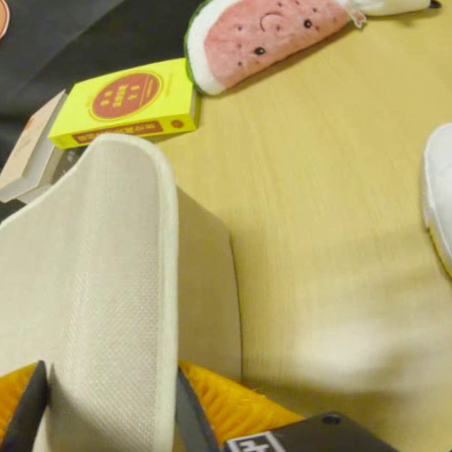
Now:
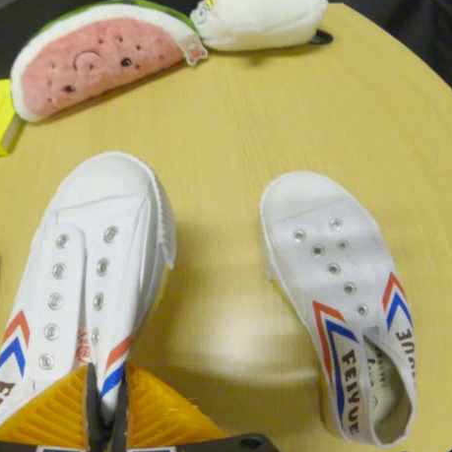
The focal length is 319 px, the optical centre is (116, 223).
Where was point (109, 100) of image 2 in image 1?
[294, 65]
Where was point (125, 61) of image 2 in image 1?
[307, 22]
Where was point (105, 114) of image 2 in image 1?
[303, 76]
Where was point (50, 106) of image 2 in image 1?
[240, 72]
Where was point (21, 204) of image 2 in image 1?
[249, 170]
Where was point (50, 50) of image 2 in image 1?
[232, 14]
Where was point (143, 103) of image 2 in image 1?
[335, 64]
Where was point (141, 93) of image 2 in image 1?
[324, 55]
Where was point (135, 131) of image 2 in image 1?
[346, 86]
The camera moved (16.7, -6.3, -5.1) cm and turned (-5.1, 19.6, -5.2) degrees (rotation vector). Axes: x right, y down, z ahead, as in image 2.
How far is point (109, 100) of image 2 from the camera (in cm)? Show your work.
Same point in image 1: (294, 65)
Lens distortion: too large to triangulate
Depth ~ 44.3 cm
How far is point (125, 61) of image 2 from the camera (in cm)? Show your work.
Same point in image 1: (307, 22)
Lens distortion: too large to triangulate
Depth ~ 38.5 cm
